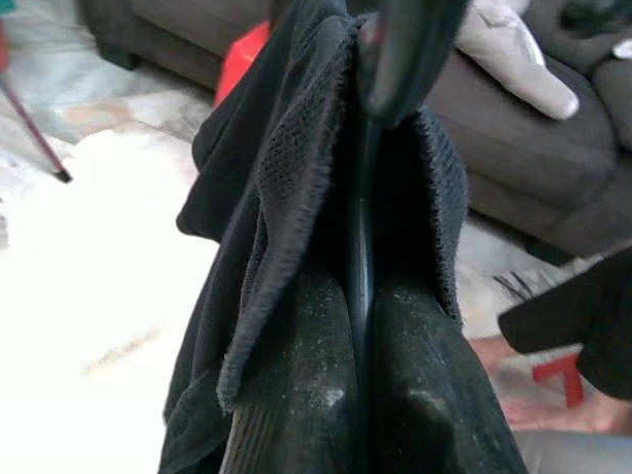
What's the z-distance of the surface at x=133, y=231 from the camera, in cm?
96.3 cm

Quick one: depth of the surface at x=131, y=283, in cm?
88.5 cm

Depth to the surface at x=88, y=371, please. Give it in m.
0.757 m

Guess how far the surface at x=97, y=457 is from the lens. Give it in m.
0.690 m

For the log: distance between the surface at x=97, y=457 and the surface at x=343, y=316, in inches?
31.9 in

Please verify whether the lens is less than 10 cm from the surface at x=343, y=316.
Yes

